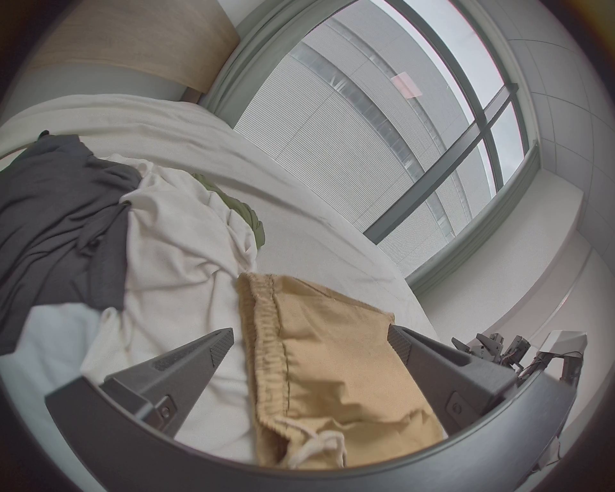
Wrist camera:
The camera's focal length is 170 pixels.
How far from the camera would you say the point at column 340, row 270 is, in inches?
~16.8 in.
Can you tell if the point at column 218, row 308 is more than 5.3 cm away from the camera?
Yes.
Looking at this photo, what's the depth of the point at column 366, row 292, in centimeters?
~44.8 cm.
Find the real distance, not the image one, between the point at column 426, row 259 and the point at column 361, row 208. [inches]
~39.0 in.
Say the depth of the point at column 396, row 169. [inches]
~45.5 in.
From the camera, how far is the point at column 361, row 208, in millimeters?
~1329 mm.
